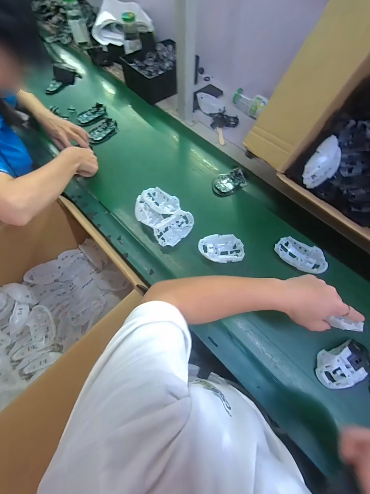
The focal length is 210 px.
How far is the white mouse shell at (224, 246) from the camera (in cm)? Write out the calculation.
Endpoints: (198, 248), (244, 248)
Physical span ≈ 11.6 cm
Span in pixels = 244 - 198 = 46 px
Distance from the camera = focal length · physical span / span in pixels = 210 · 11.6 / 46 = 53.0 cm
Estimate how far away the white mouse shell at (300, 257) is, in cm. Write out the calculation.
Endpoints: (274, 246), (328, 266)
Physical span ≈ 14.1 cm
Span in pixels = √((328 - 274)² + (266 - 246)²) = 58 px
Distance from the camera = focal length · physical span / span in pixels = 210 · 14.1 / 58 = 51.1 cm
